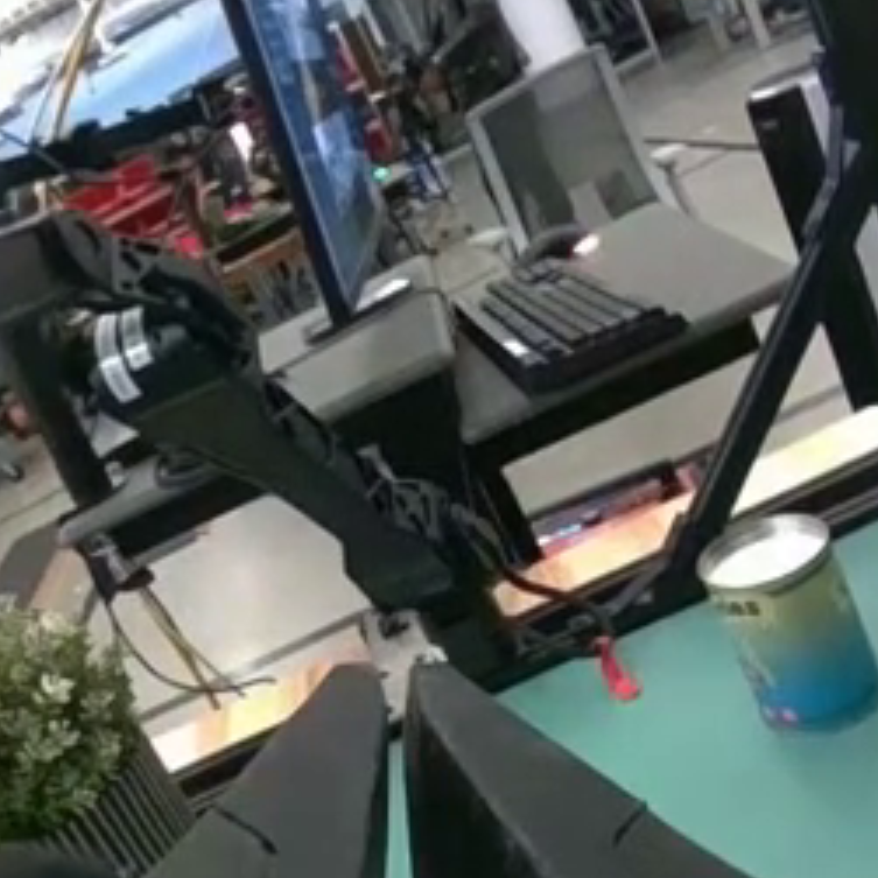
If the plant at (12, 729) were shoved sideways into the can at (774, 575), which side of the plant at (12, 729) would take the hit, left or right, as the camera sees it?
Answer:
Right.
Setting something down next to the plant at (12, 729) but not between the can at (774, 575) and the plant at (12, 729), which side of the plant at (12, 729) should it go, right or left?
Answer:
Left.
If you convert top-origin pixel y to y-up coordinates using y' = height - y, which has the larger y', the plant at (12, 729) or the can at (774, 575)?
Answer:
The can.
